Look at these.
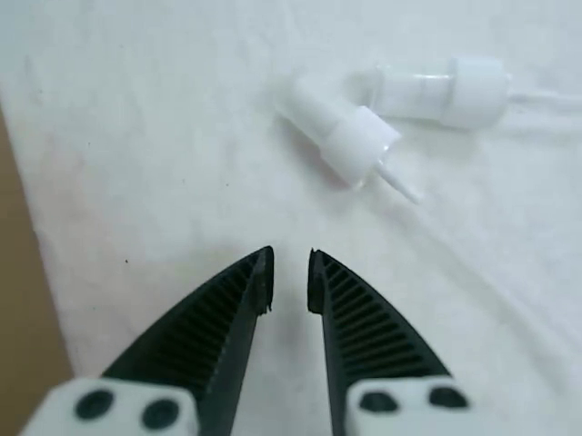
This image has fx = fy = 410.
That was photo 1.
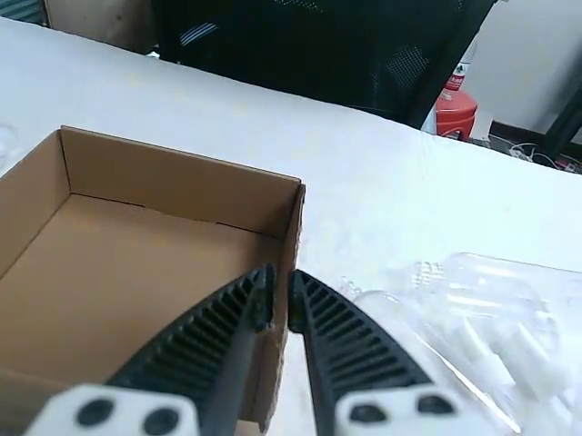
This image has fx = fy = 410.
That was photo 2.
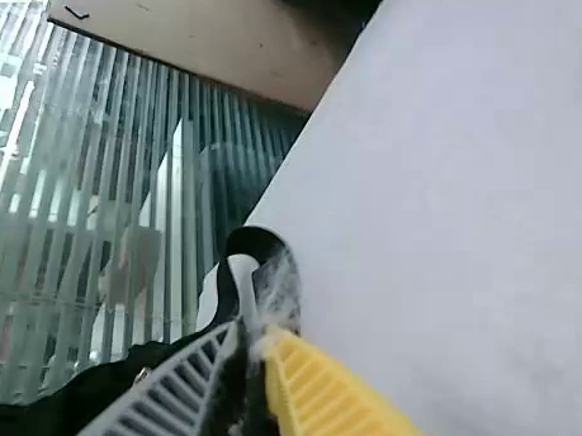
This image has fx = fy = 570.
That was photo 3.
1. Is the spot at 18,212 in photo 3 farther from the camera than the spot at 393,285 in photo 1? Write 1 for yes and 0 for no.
1
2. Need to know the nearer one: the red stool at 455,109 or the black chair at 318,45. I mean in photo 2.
the black chair
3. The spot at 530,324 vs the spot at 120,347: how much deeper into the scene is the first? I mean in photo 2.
2.6 in
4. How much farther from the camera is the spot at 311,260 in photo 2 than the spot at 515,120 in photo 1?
5.0 in
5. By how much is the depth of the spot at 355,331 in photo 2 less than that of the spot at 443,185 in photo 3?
9.5 in
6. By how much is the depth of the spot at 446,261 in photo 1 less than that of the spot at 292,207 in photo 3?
15.6 in
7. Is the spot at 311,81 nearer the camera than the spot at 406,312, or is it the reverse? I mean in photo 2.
the spot at 406,312
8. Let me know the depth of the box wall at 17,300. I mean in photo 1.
5.2 in
